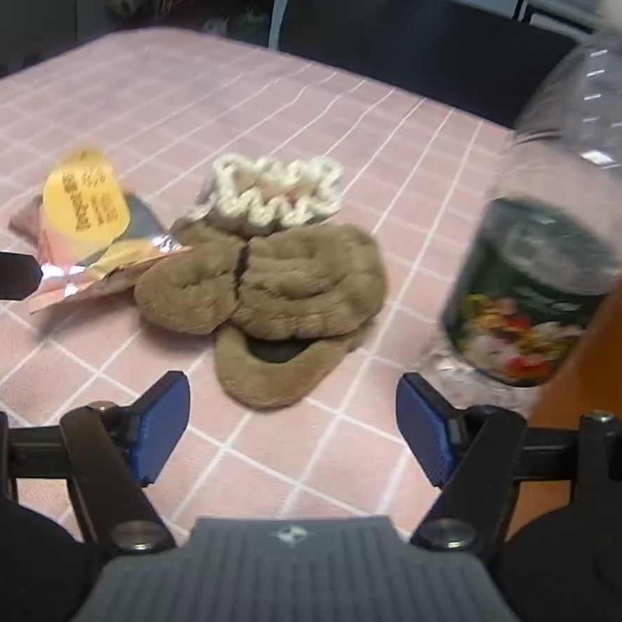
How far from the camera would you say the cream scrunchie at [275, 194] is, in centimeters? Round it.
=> 30cm.
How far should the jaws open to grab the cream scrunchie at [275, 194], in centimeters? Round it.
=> 5cm.
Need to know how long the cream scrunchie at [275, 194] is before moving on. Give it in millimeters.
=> 82mm.
